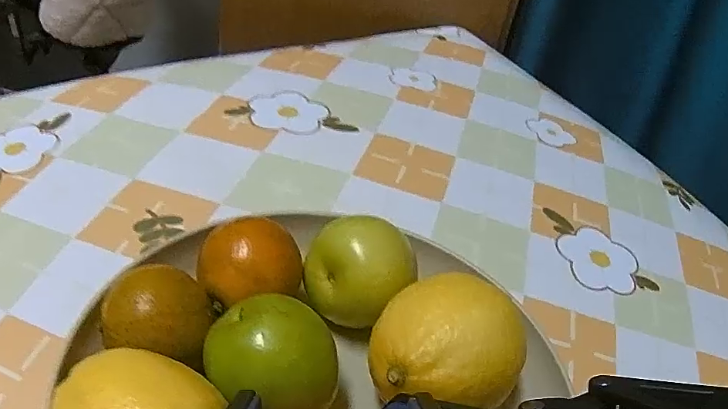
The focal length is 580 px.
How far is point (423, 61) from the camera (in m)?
0.468
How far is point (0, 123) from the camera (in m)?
0.329
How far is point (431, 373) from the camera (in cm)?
18.4
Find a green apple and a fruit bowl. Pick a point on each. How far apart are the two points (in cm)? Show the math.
Green apple: at (269, 344), depth ≈ 18.3 cm
Fruit bowl: at (544, 379), depth ≈ 21.9 cm
Difference in the image plane ≈ 10.7 cm
Depth difference = 21.9 - 18.3 = 3.6 cm
Total distance = sqrt(difference in the image plane^2 + depth difference^2) = sqrt(10.7^2 + 3.6^2) = 11.3 cm
